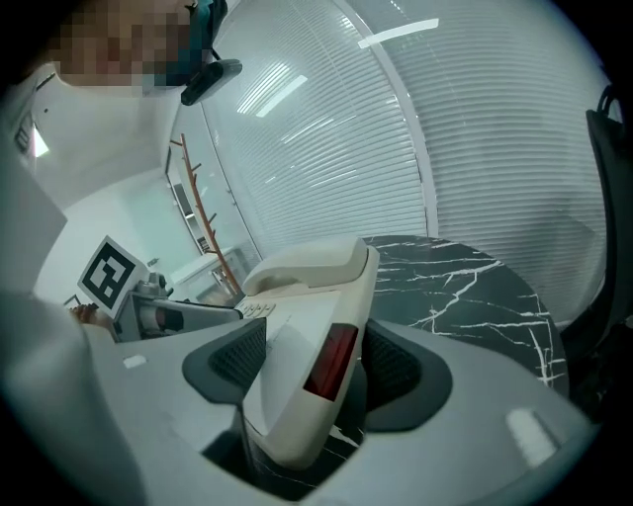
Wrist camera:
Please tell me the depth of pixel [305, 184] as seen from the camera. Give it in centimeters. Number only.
67.1
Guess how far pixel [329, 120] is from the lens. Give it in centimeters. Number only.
47.3
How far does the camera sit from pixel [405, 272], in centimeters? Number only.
34.6
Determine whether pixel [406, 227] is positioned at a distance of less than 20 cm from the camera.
no
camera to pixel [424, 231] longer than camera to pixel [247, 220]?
no
